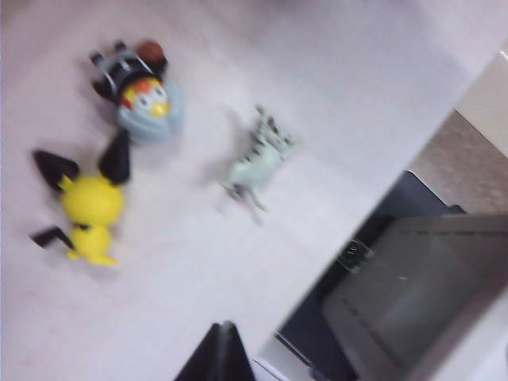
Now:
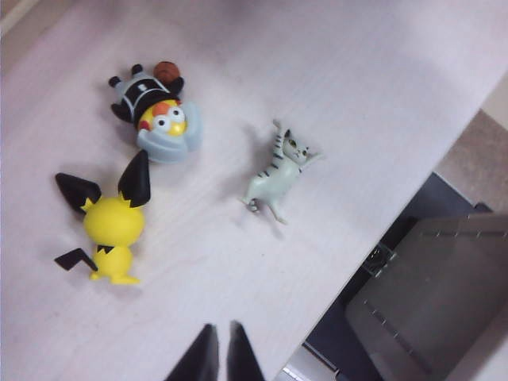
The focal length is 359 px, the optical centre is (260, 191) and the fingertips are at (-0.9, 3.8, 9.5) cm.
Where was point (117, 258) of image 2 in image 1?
[95, 238]
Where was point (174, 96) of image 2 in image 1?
[157, 76]
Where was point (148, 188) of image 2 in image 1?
[128, 169]
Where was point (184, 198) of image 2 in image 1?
[165, 180]
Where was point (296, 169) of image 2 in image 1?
[277, 156]
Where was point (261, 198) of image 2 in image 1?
[242, 184]
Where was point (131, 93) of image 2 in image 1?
[113, 71]
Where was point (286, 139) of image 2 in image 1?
[268, 125]
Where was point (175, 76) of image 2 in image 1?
[159, 57]
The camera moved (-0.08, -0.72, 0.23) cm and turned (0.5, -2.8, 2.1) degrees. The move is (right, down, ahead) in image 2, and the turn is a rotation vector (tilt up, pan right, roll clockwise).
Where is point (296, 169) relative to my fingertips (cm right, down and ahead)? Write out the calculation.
In image 1: (277, 156)
Lens distortion: small
Without the rotation = (277, 156) rotated by (-0.5, 2.8, -2.1) degrees = (293, 158)
Parallax in y = 158 - 169 = -11 px
Pixels from centre = 158 - 191 = -33 px
Depth = (focal length * move down - pixels from centre * move ahead) / parallax = (359 * (-0.72) - (-33) * 0.23) / (-11) = (-258.48 - (-7.59)) / (-11) = -250.89 / (-11) = 22.8 cm
Right of the camera = (x - centre x) * depth / focal length = (296 - 260) * 22.8 / 359 = 2.3 cm
Down from the camera = (y - centre y) * depth / focal length = (169 - 191) * 22.8 / 359 = -1.4 cm
From the fingertips = (right, down, depth) - fingertips = (2.3, -1.4, 22.8) - (-0.9, 3.8, 9.5) = (3.2, -5.2, 13.3) cm
Between the fingers? no
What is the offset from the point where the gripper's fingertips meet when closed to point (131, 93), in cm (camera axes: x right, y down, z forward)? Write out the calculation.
In image 1: (113, 71)
Lens distortion: small
Without the rotation = (113, 71) rotated by (-0.5, 2.8, -2.1) degrees = (129, 82)
Parallax in y = 82 - 93 = -11 px
Pixels from centre = 82 - 191 = -109 px
Depth = (focal length * move down - pixels from centre * move ahead) / parallax = (359 * (-0.72) - (-109) * 0.23) / (-11) = (-258.48 - (-25.07)) / (-11) = -233.41 / (-11) = 21.2 cm
Right of the camera = (x - centre x) * depth / focal length = (131 - 260) * 21.2 / 359 = -7.6 cm
Down from the camera = (y - centre y) * depth / focal length = (93 - 191) * 21.2 / 359 = -5.8 cm
From the fingertips = (right, down, depth) - fingertips = (-7.6, -5.8, 21.2) - (-0.9, 3.8, 9.5) = (-6.7, -9.6, 11.7) cm
Between the fingers? no
